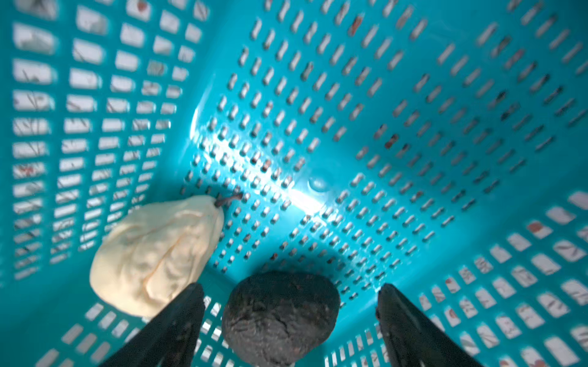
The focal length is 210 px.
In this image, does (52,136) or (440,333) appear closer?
(440,333)

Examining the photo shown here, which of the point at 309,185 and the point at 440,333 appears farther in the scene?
the point at 309,185

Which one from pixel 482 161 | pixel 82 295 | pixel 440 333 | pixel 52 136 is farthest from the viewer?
pixel 82 295

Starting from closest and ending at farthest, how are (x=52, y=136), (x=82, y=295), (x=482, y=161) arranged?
(x=52, y=136) < (x=482, y=161) < (x=82, y=295)

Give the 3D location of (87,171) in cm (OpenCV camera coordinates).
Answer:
(-10.9, -0.4, 10.9)

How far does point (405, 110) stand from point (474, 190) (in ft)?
0.205

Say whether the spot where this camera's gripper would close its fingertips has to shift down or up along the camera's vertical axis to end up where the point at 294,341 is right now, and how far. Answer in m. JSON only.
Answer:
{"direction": "down", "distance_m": 0.051}

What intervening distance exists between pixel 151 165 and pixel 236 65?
88 millimetres

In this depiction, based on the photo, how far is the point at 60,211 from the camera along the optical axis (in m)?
0.110

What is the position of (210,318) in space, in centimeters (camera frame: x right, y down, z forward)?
(-6.7, 10.8, 16.8)

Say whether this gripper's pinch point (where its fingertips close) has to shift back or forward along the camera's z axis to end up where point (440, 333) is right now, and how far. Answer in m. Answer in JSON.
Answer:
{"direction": "back", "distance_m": 0.030}

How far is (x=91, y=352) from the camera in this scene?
5.07 inches

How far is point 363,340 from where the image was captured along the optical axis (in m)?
0.160

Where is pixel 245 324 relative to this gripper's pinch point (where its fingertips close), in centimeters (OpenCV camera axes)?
(-3.0, 4.0, 4.1)

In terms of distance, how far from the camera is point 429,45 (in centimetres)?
10.2

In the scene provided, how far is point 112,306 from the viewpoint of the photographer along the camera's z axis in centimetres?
14.5

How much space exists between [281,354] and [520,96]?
19.3cm

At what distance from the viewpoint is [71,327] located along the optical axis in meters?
0.130

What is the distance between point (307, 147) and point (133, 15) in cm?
10.0

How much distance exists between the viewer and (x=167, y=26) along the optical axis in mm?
98

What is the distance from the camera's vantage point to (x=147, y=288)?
0.121 meters

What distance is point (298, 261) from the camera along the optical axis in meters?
0.167

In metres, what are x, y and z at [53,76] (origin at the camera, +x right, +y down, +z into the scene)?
(-0.090, -0.036, 0.078)

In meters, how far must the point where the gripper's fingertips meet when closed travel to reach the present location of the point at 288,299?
0.059

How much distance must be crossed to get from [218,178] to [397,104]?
0.126 meters

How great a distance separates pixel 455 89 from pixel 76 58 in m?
0.170
